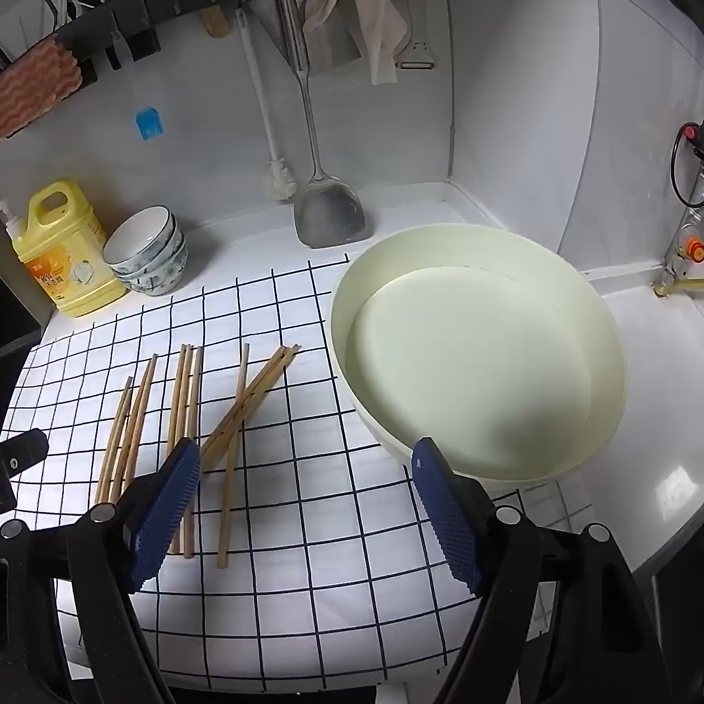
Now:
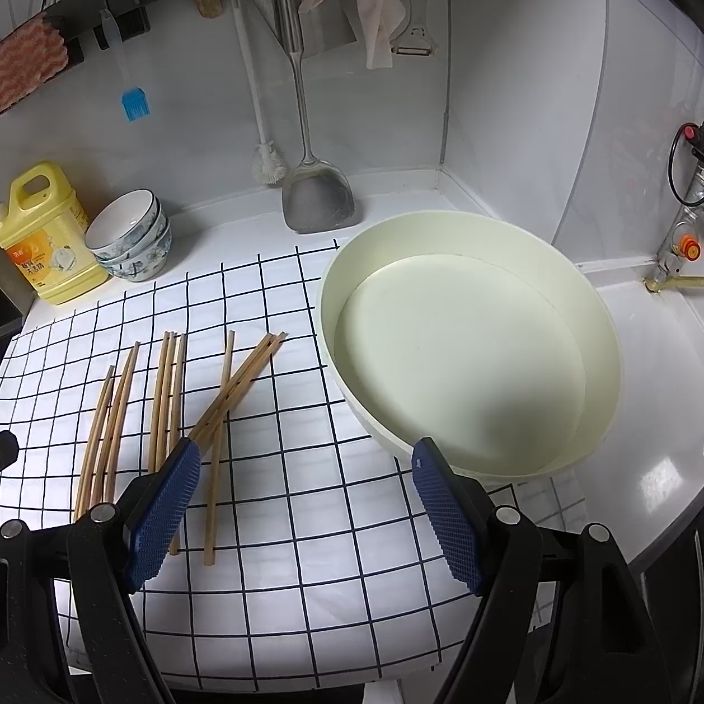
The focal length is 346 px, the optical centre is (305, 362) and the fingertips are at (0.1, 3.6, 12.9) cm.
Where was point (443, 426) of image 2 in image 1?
[451, 434]
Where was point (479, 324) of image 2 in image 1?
[486, 333]
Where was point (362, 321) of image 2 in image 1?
[372, 332]
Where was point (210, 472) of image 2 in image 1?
[225, 479]
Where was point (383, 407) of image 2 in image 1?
[391, 415]
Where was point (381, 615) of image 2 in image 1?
[389, 618]
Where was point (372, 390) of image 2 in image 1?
[381, 399]
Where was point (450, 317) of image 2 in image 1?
[458, 327]
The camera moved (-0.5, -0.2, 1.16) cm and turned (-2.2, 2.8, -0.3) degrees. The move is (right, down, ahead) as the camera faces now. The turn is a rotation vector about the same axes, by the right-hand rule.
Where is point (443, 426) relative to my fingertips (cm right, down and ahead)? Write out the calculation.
In image 1: (451, 434)
Lens distortion: too large to triangulate
Depth ≈ 26.8 cm
Right of the camera ≈ 11.5 cm
Down from the camera ≈ 5.3 cm
Offset = (right, down, depth) − fingertips = (11.5, 5.3, 26.8) − (0.1, 3.6, 12.9) = (11.4, 1.7, 13.9) cm
Between the fingers? no
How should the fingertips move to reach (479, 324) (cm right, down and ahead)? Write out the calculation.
In image 1: (486, 333)
Lens distortion: too large to triangulate
Depth ≈ 31.6 cm
Right of the camera ≈ 17.5 cm
Down from the camera ≈ -3.9 cm
Offset = (right, down, depth) − fingertips = (17.5, -3.9, 31.6) − (0.1, 3.6, 12.9) = (17.4, -7.5, 18.7) cm
Between the fingers? no
